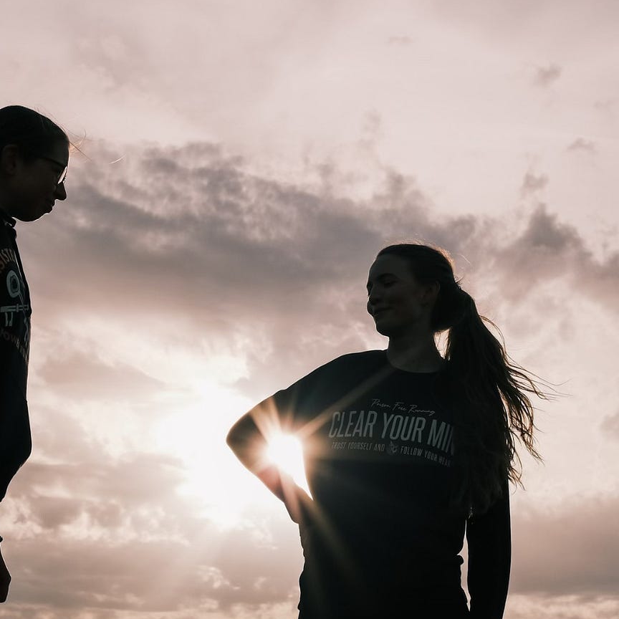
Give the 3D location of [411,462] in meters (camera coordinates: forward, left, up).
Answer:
(4.84, -0.49, -0.72)

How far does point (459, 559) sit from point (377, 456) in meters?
0.61

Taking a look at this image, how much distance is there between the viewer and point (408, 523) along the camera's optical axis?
15.4 feet

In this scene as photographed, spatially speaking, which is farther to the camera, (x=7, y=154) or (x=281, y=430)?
(x=281, y=430)

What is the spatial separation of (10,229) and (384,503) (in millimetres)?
2078

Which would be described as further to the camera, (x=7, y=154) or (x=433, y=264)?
(x=433, y=264)

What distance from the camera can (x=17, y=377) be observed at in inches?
157

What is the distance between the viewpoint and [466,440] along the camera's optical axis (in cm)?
499

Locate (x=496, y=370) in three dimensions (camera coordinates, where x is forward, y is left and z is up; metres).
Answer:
(5.46, -1.01, -0.33)

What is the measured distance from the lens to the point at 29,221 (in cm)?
440

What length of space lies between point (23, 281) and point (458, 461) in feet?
7.23

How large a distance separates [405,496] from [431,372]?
2.53 ft

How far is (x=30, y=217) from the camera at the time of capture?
4.37 m

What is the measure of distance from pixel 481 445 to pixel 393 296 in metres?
0.95

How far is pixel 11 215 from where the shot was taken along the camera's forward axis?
428 cm

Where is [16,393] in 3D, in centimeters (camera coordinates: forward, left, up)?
(396, 112, -32)

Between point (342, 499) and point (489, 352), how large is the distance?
1225 millimetres

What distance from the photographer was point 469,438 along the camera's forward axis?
5001 mm

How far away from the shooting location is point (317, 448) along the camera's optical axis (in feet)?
16.6

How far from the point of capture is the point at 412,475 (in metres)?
4.82

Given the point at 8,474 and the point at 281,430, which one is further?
the point at 281,430
